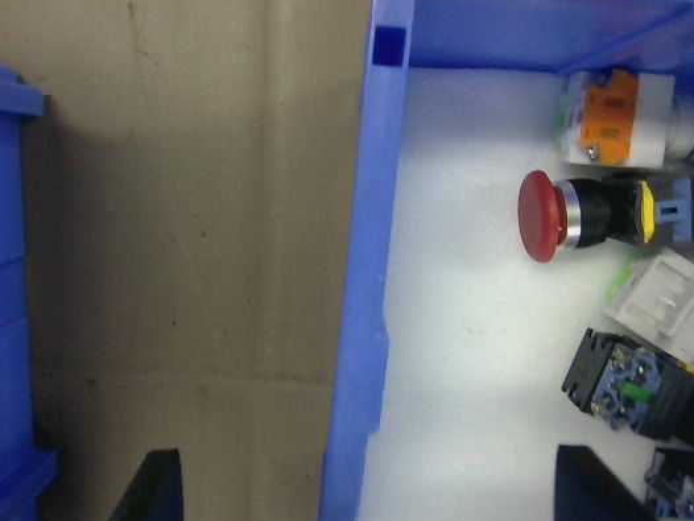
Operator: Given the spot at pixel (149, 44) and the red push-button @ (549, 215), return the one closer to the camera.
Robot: The red push-button @ (549, 215), by the look of it.
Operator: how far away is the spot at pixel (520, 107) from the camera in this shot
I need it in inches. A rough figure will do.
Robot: 11 in.
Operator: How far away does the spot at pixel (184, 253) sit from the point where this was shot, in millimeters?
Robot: I'd say 303 mm.
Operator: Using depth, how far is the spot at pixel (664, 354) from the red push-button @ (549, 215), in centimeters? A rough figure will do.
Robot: About 8 cm apart.
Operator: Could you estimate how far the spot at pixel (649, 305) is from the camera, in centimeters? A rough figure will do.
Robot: That's 25 cm.
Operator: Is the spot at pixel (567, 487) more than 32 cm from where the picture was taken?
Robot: no
